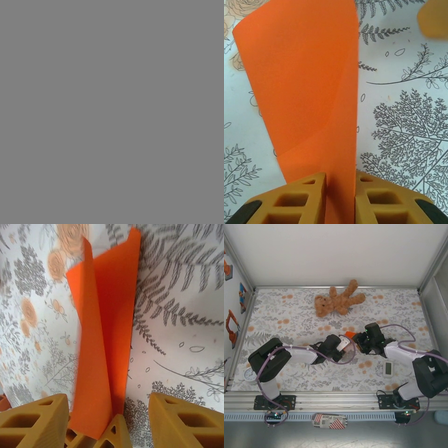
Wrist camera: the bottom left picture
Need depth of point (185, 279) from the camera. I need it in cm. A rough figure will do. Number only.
10
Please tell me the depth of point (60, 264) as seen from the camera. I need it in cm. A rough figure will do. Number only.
17
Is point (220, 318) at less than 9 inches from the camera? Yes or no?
Yes.
